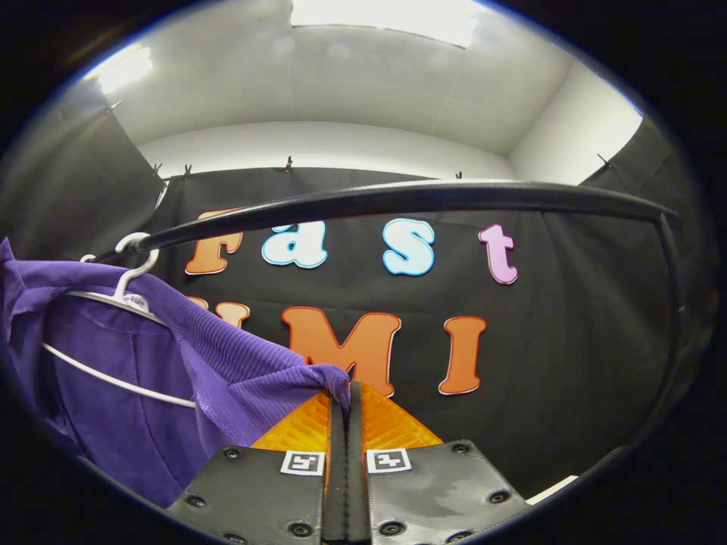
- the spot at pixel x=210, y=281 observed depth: 75 cm
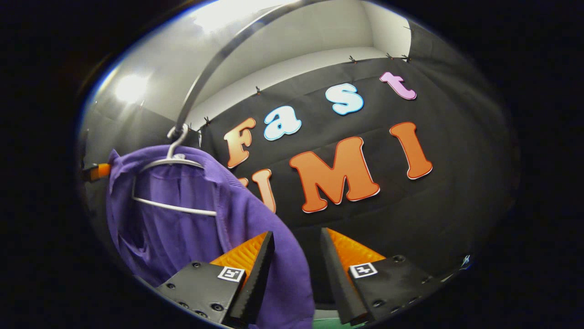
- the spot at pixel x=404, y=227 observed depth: 45 cm
